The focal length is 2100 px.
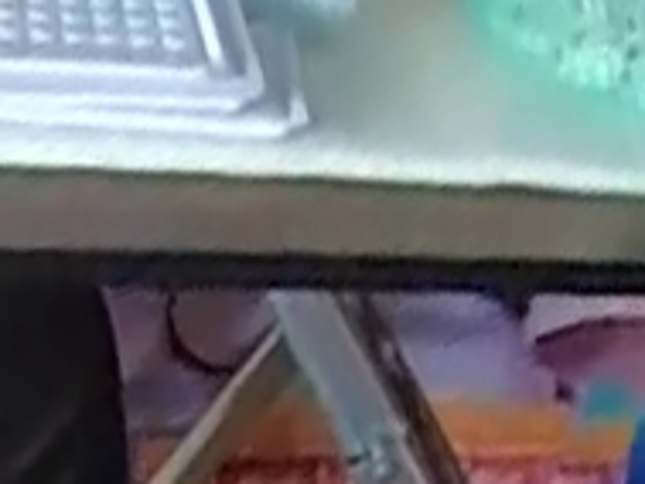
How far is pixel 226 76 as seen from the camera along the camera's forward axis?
28.49 inches

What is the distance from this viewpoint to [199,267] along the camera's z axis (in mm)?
672

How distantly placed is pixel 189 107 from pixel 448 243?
0.10 m

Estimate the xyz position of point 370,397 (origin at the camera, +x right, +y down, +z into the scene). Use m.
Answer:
(0.018, 0.059, 0.796)

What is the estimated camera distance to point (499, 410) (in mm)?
1443

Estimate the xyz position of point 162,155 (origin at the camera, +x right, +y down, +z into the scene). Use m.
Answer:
(-0.056, -0.030, 0.728)

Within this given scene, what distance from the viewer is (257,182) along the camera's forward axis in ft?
2.31

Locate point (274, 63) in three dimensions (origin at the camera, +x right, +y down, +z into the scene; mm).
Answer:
(-17, -65, 762)

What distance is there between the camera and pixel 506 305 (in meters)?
1.38

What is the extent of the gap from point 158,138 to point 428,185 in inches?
3.81

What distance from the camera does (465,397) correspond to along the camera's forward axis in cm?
142.4

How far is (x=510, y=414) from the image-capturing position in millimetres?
1453

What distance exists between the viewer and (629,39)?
0.78m

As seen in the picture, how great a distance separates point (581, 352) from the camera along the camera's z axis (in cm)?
143.3
